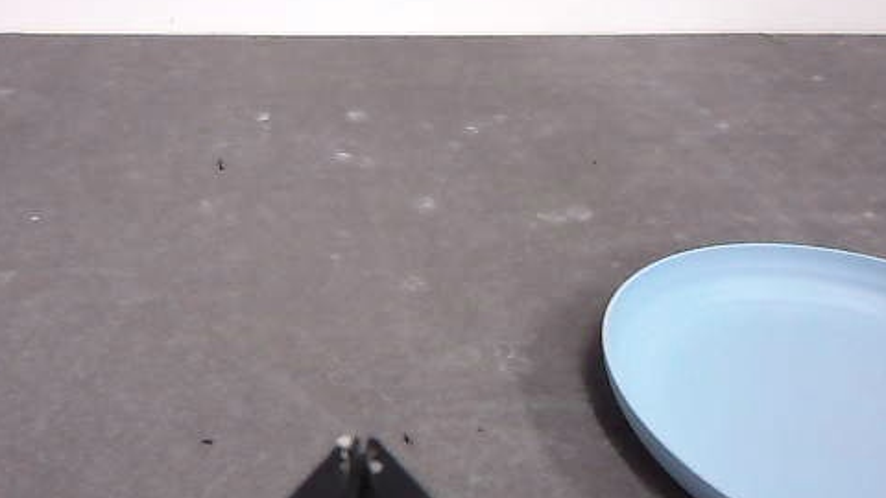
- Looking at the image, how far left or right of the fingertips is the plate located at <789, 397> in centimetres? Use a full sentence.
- The horizontal offset in the image from the tool tip to the plate located at <789, 397> is 17.1 centimetres right.
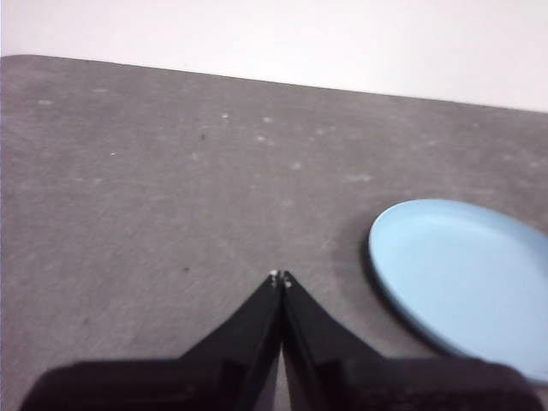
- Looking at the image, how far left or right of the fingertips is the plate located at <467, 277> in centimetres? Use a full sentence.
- The horizontal offset in the image from the tool tip to the plate located at <467, 277> is 16.6 centimetres right.
